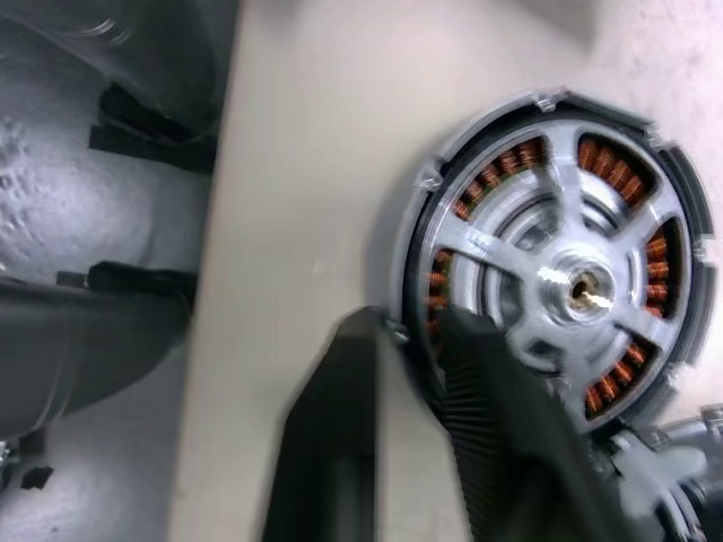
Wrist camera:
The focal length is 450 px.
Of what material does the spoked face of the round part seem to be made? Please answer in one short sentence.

The spoked face seems to be made of silver-coloured metal.

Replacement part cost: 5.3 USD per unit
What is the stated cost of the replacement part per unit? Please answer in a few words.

5.3 USD per unit

Which one is more distant from the lens: point (340, 332) or point (696, 225)? Reply in plain English.

In terms of distance to the camera, between point (340, 332) and point (696, 225) the larger belongs to point (696, 225).

need distance point (696, 225) to point (216, 186)
Reply in plain English.

The straight-line distance between point (696, 225) and point (216, 186) is 12.6 centimeters.

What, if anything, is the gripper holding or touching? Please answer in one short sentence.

The gripper's dark fingers appear to be at the edge of a round motor-like part with a spoked face.

I need to know: is point (216, 186) nearer the camera than point (696, 67) is?

yes

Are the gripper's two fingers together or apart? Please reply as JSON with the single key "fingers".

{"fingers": "apart"}

What distance separates the spot at (576, 289) from point (340, 332)? Reply in plain English.

The spot at (576, 289) and point (340, 332) are 6.1 centimeters apart.

